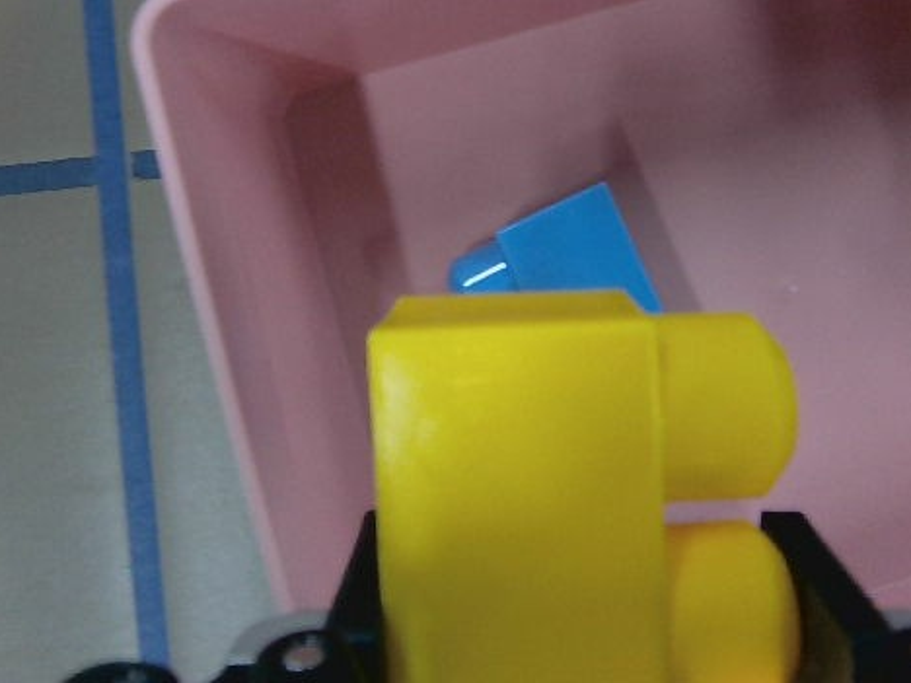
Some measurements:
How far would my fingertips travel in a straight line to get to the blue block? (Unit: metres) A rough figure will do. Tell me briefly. About 0.13 m.
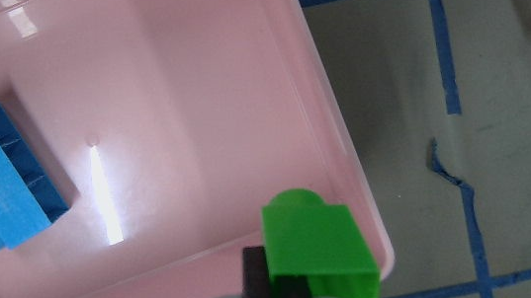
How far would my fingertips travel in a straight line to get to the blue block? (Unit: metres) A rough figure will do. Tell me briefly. About 0.22 m.
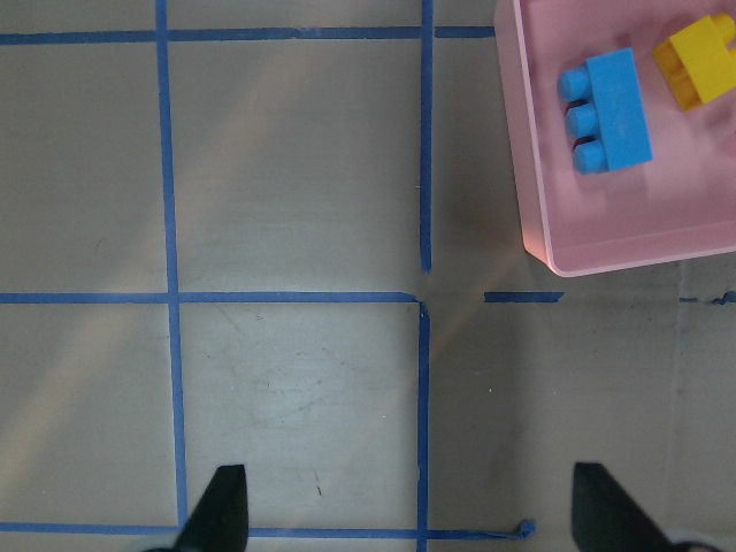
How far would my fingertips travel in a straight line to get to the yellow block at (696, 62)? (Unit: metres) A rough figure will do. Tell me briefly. About 0.45 m.
